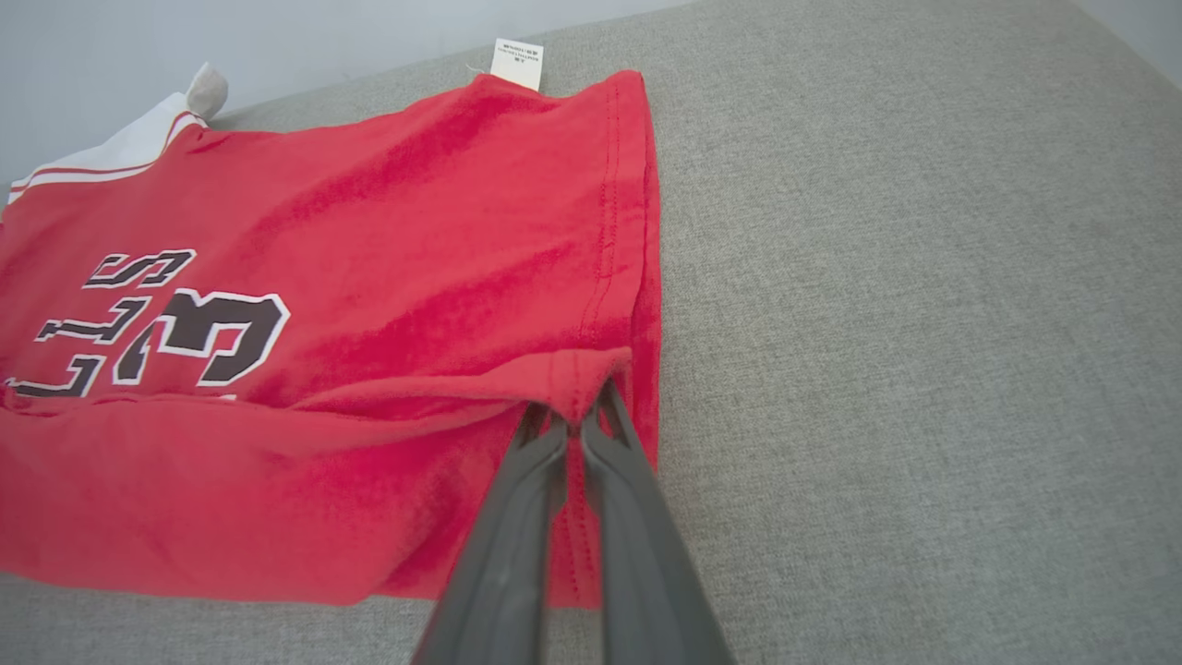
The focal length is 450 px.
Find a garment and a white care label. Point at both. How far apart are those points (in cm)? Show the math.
Garment: at (301, 301), depth ~ 17.8 cm
White care label: at (514, 54), depth ~ 23.1 cm
Gap in the image plane ~ 15.1 cm
Depth gap = 23.1 - 17.8 = 5.3 cm
Straight-line distance = sqrt(gap in the image plane**2 + depth gap**2) = sqrt(15.1**2 + 5.3**2) = 16.0 cm
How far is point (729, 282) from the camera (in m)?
0.166
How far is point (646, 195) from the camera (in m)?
0.186
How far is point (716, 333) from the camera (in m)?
0.157
